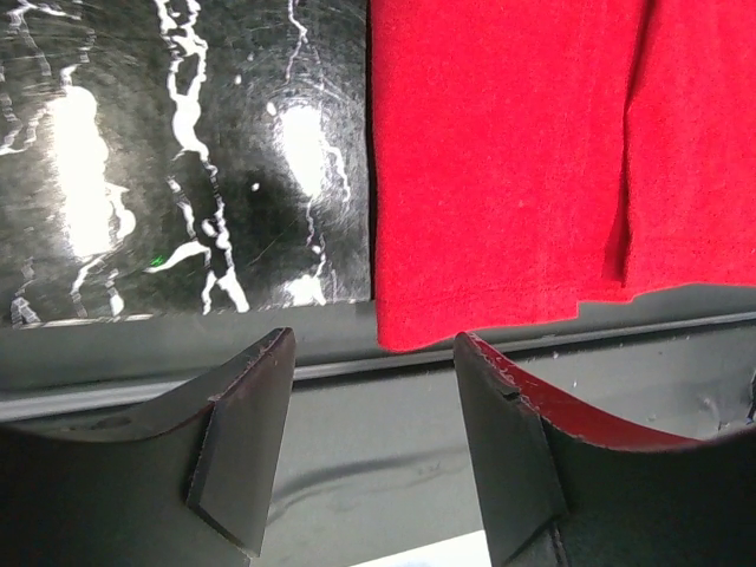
Work out how far the gripper fingertips are from the red cloth at column 513, row 156.
A) 4.7 in B) 6.8 in
A
